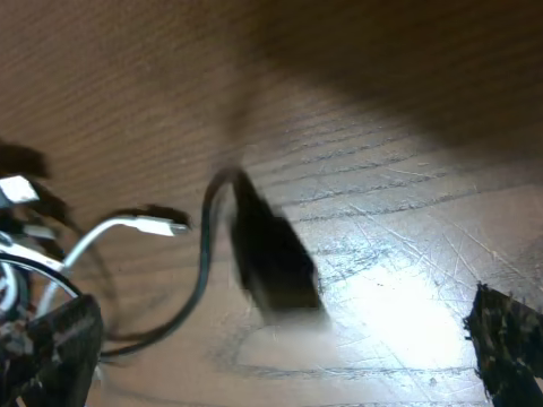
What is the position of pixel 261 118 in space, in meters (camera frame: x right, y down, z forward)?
(-0.004, -0.034, 0.147)

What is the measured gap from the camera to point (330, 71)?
0.13 metres

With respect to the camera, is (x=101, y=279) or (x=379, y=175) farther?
(x=101, y=279)

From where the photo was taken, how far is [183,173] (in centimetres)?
16.4

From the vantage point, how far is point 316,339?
0.17m

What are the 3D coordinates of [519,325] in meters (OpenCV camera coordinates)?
(0.052, 0.025, 0.075)

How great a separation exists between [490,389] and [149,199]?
0.15m

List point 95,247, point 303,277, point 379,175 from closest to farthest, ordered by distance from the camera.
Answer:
1. point 379,175
2. point 303,277
3. point 95,247

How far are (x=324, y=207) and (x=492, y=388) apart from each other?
0.274 feet

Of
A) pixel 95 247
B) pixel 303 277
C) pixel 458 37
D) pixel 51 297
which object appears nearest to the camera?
pixel 458 37

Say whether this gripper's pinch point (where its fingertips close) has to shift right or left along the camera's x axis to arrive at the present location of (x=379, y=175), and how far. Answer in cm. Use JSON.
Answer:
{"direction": "right", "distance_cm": 4.0}

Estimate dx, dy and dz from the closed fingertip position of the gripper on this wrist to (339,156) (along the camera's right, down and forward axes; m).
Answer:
(0.025, -0.053, 0.048)

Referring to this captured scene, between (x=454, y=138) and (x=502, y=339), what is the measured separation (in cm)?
7.3

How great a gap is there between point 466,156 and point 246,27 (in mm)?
94

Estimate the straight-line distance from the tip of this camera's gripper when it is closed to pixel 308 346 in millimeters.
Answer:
87

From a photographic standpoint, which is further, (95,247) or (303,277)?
(95,247)

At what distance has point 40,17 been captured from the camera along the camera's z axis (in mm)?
160

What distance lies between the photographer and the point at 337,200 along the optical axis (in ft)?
0.49

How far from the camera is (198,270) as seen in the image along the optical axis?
17.8cm

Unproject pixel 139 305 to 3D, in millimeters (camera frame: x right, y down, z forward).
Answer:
(-70, 54, 196)

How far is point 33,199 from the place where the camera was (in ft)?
0.64

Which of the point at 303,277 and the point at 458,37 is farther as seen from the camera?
the point at 303,277

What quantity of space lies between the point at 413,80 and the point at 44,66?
0.522ft

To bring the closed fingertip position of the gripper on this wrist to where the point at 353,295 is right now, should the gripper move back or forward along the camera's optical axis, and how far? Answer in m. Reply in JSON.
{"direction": "forward", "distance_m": 0.064}

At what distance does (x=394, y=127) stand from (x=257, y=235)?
7.3 cm

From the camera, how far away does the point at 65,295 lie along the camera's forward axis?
8.29 inches

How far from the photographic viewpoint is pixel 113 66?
158 mm
